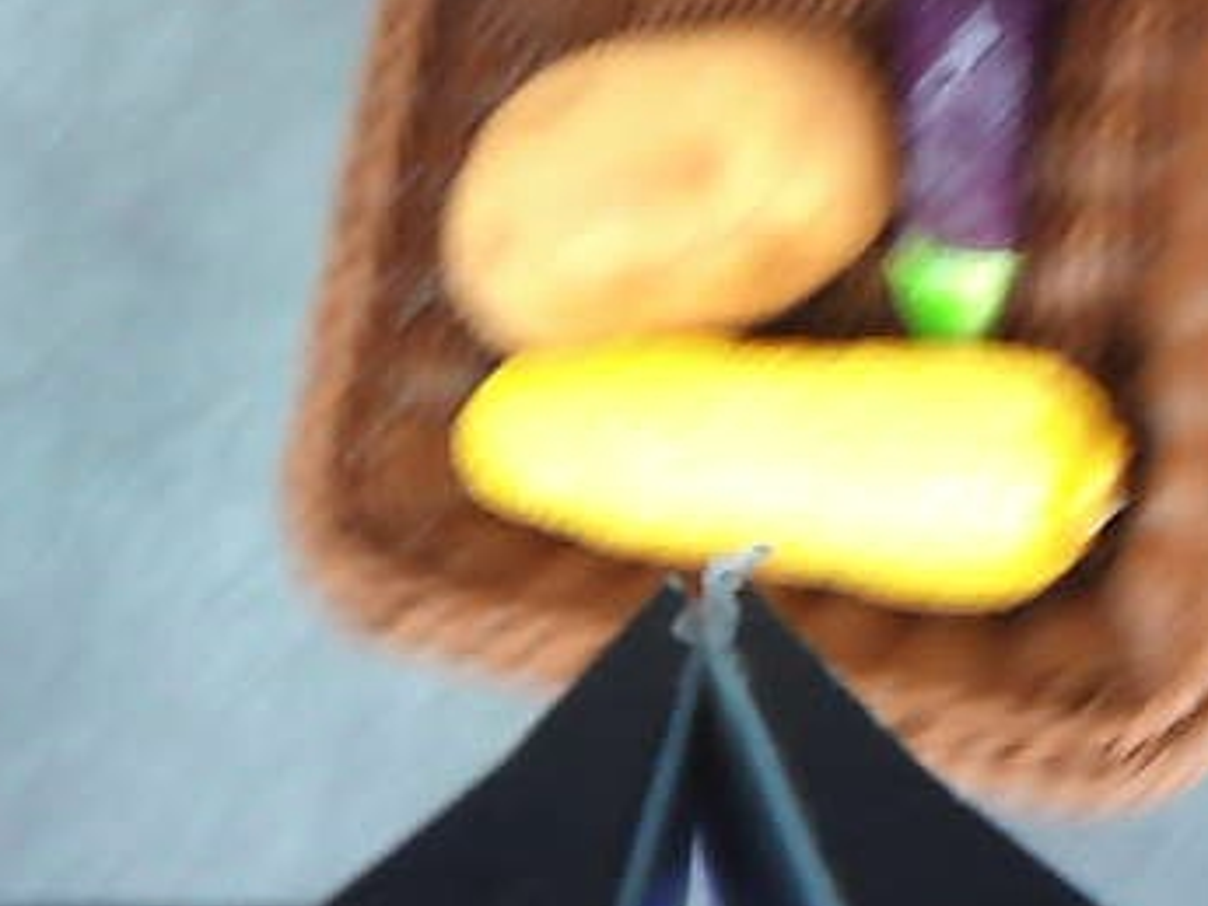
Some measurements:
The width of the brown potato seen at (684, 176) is 2.3 inches.
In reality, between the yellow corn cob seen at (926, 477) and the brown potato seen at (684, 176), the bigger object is the yellow corn cob.
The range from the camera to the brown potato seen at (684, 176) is 11.6 inches.
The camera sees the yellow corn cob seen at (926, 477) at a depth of 11.4 inches.
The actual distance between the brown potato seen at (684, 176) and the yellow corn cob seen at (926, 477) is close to 2.8 inches.
